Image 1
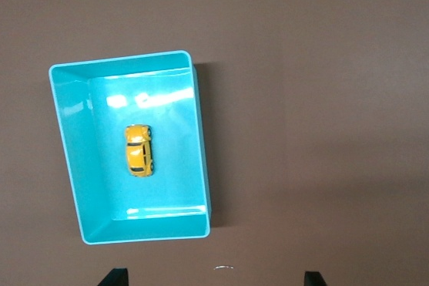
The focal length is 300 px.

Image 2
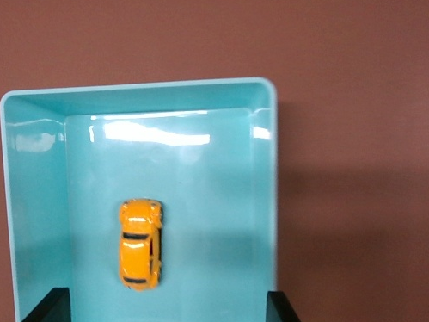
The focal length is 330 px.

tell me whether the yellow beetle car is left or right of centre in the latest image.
left

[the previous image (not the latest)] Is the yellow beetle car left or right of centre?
left

